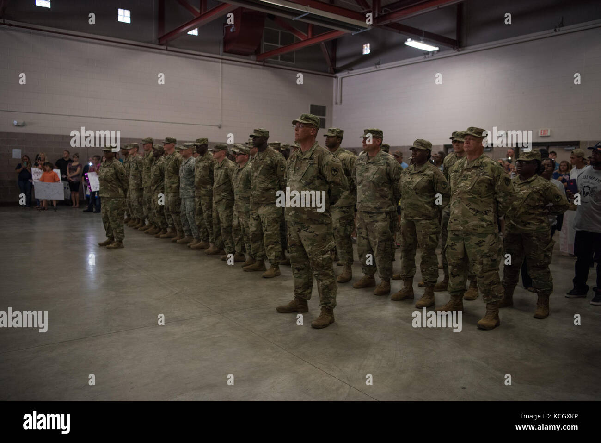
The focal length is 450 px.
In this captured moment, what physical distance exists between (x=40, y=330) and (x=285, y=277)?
2964mm

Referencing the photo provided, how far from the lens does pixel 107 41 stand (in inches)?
539

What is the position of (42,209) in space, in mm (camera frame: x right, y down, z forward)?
(-7430, -359, 13000)

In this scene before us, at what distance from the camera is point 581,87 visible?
10984 mm

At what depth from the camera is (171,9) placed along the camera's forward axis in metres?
14.5

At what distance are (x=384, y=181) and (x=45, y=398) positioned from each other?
372cm

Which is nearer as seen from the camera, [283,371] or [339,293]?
[283,371]

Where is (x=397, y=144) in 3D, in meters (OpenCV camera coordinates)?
(3.31, -2.63, 15.37)

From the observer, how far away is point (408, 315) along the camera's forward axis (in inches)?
177

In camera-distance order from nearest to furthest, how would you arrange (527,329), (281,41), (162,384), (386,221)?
(162,384)
(527,329)
(386,221)
(281,41)

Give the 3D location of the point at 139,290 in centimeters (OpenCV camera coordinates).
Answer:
(-186, 80, 523)

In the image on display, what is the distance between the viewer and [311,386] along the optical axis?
2.95 meters

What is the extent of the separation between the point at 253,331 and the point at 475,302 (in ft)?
8.35

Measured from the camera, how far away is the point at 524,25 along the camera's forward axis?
11953 millimetres

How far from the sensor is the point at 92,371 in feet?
10.3

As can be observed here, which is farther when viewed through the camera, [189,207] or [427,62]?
[427,62]

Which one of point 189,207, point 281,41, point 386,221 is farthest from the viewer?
point 281,41

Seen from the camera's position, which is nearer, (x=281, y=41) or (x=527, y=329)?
(x=527, y=329)

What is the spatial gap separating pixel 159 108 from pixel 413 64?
27.7 ft

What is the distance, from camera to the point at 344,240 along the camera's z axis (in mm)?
5742

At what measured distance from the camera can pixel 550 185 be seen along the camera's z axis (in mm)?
4406

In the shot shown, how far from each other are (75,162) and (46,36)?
3.61 metres

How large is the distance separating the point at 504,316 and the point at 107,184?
6.15 metres
